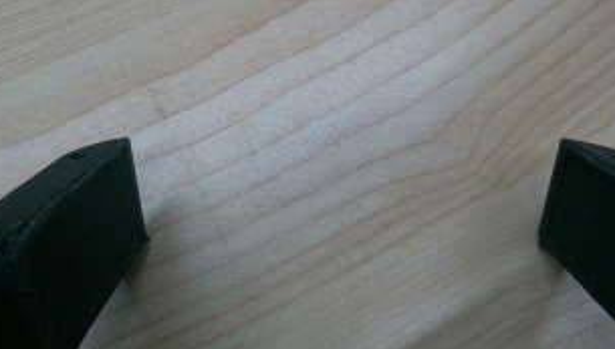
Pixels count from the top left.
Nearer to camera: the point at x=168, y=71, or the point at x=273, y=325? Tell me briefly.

The point at x=273, y=325, I think.

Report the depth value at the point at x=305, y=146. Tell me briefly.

About 10.6 cm from the camera.

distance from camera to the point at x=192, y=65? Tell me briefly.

The depth is 11.4 cm.

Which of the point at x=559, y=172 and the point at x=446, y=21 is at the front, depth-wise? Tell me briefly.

Pretty sure it's the point at x=559, y=172.

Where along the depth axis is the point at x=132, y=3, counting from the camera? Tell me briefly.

Roughly 12.1 cm from the viewpoint.

